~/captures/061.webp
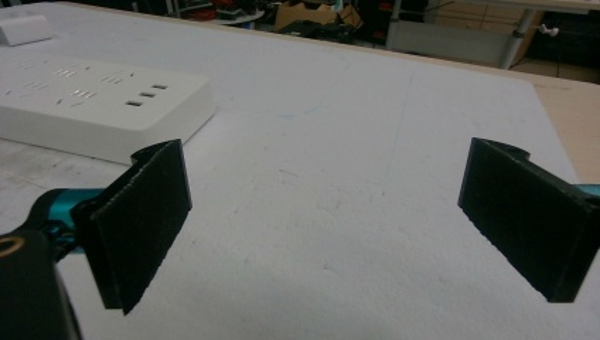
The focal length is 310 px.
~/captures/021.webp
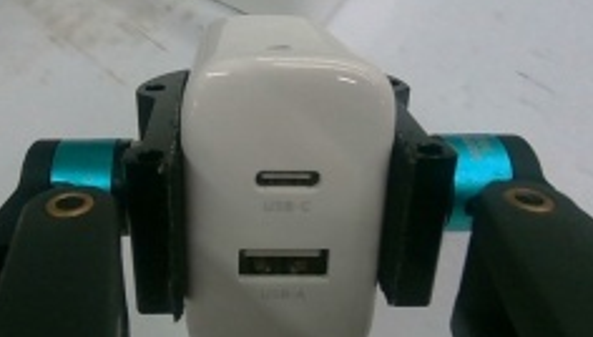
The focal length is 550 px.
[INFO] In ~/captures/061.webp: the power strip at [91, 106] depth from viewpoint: 19.7 cm.
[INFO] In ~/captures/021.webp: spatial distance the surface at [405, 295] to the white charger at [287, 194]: 2.6 cm.
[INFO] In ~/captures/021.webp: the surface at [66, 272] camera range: 6.0 cm.
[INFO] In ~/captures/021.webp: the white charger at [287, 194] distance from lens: 9.0 cm.
